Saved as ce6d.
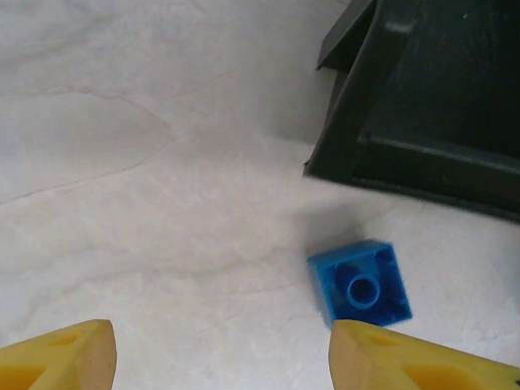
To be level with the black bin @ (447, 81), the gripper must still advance 4.6 inches.
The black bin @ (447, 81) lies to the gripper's right.
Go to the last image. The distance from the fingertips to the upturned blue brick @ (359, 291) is 3.6 inches.
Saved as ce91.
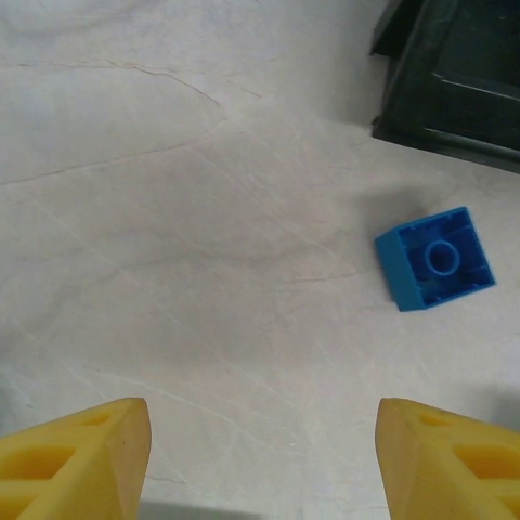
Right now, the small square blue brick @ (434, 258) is 4.1 inches from the gripper tips.
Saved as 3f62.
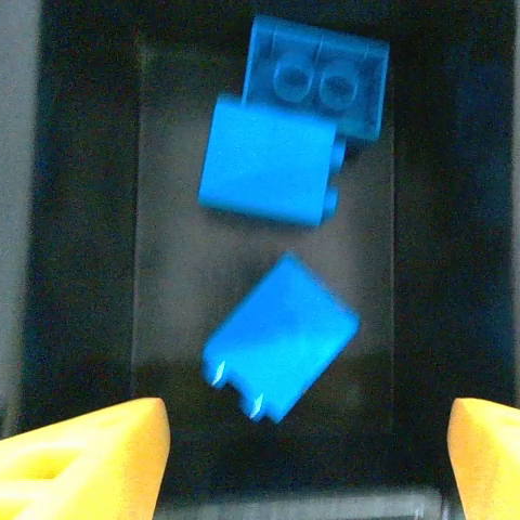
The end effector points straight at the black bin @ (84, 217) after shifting 2.4 inches left and 1.3 inches up.
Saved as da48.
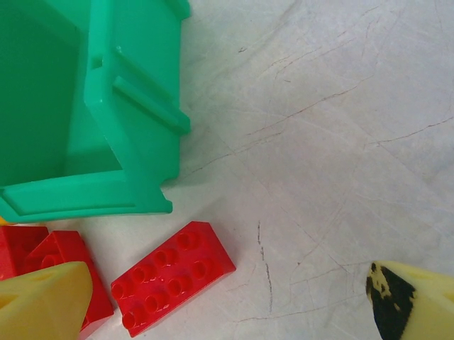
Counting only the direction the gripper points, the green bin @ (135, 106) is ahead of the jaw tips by 2.6 inches.
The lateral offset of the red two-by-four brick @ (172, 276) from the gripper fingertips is 1.1 inches left.
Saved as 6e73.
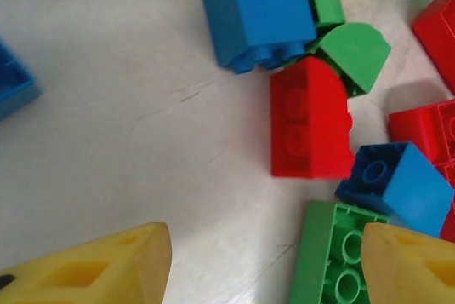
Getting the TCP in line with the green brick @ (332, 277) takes 1.1 inches right and 1.8 inches down.
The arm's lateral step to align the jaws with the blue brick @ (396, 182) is 2.2 inches right.
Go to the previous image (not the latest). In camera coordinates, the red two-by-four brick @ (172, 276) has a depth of 5.7 inches.
